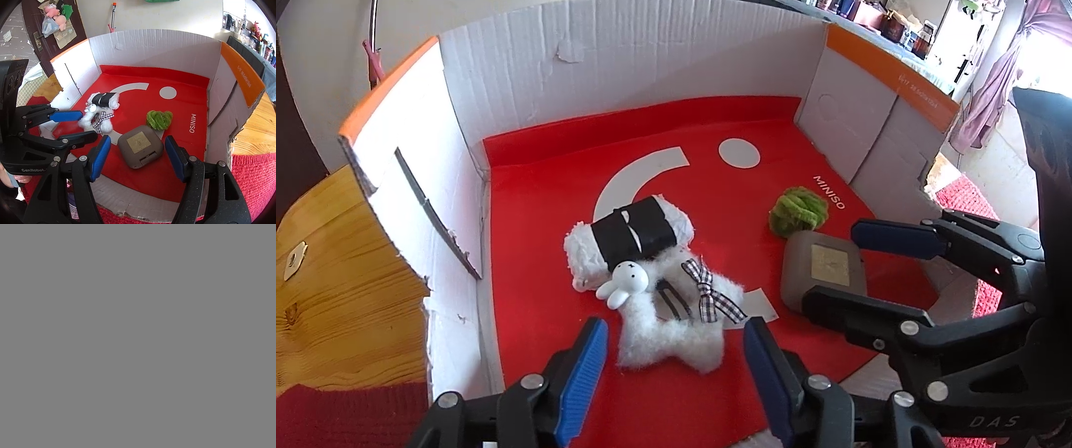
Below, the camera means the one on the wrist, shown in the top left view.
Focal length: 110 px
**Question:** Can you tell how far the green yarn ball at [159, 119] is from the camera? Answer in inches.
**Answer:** 5.2 in.

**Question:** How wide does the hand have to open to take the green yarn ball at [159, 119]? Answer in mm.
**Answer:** 33 mm.

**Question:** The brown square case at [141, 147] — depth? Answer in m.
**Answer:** 0.116 m.

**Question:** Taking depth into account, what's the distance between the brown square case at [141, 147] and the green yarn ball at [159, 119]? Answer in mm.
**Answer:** 41 mm.

